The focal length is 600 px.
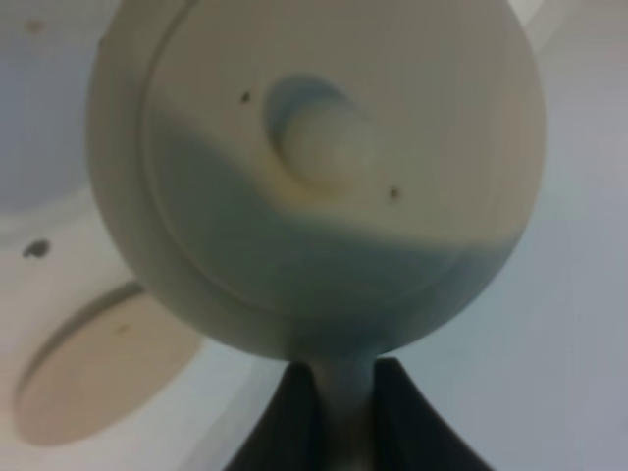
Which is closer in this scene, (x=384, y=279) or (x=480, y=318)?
(x=384, y=279)

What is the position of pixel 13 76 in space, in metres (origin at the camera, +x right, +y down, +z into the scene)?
(-0.087, -0.046, 0.173)

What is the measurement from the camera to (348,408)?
0.105m

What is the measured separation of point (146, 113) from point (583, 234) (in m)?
0.385

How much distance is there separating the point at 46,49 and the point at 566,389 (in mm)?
402

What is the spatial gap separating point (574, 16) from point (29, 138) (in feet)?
1.404

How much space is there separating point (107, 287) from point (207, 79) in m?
0.156

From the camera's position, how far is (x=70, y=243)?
235mm

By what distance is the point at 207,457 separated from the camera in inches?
21.35

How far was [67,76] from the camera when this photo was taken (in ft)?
0.610

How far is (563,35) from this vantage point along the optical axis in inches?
18.61

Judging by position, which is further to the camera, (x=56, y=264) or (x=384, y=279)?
(x=56, y=264)

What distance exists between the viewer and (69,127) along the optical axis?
19.9cm

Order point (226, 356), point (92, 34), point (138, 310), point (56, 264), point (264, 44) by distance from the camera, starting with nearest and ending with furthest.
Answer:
point (264, 44)
point (92, 34)
point (56, 264)
point (138, 310)
point (226, 356)

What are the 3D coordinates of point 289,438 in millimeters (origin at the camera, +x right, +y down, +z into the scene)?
(-4, 29, 88)

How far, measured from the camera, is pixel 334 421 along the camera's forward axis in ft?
0.343

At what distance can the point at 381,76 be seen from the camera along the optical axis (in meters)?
0.146
